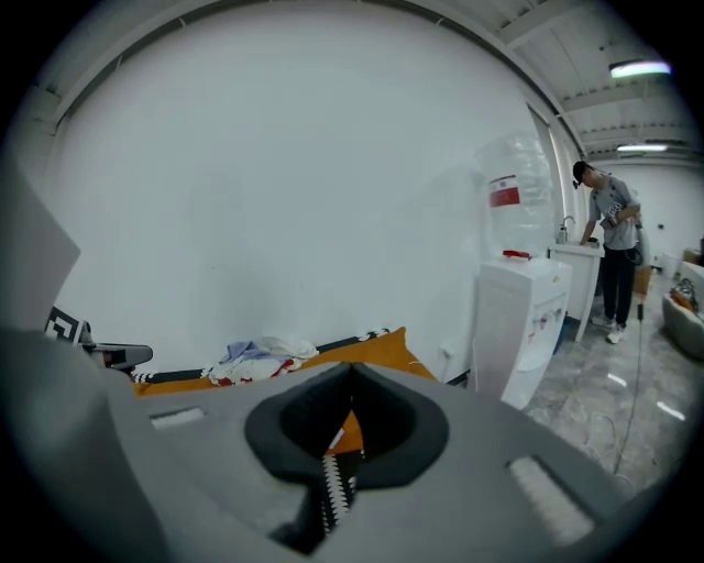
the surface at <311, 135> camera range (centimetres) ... 43.3
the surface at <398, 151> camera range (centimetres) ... 50.5
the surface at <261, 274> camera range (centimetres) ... 49.0
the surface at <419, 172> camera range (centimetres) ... 53.8
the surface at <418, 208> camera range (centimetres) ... 56.6
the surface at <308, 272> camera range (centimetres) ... 52.4
